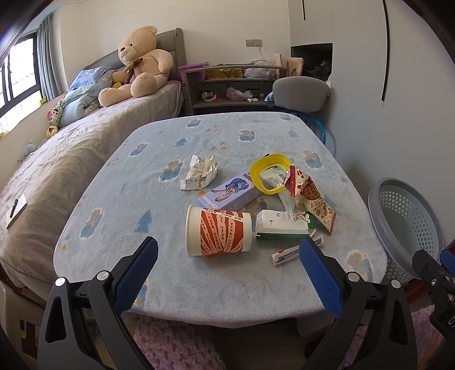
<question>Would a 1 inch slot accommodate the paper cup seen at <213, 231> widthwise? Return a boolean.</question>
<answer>false</answer>
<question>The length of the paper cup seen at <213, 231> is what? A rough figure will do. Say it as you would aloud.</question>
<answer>three inches</answer>
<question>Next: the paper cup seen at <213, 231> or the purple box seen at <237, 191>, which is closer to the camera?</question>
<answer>the paper cup</answer>
